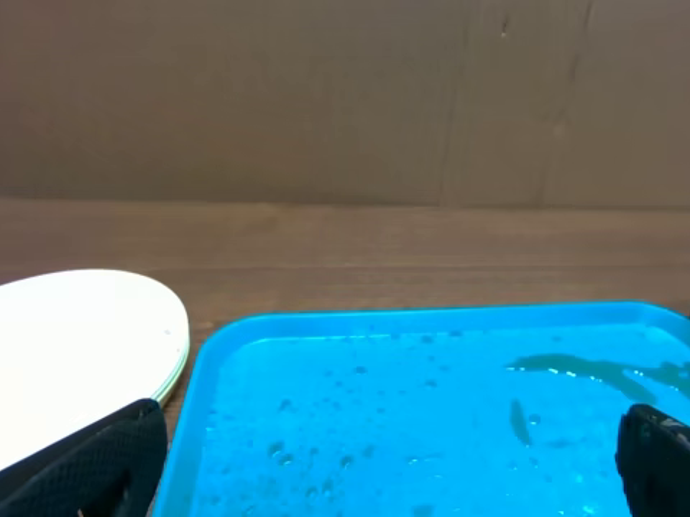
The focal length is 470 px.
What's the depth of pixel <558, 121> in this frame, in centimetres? Roughly 56.3 centimetres
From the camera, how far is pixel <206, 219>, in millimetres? Roughly 574 millimetres
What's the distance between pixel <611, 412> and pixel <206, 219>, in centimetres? Roughly 46.6 centimetres
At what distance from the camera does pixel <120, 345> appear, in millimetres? Roughly 367 millimetres
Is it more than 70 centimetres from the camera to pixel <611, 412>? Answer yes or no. No
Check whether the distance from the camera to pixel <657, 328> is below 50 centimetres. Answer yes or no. Yes
